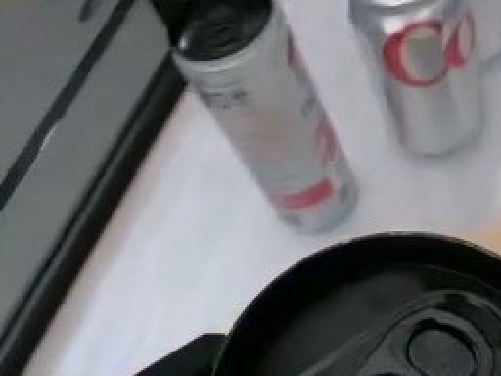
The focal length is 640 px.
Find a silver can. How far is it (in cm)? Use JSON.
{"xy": [233, 46], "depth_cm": 28.5}
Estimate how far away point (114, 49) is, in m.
2.06
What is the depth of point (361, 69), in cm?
47.6
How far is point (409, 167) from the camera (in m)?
0.42
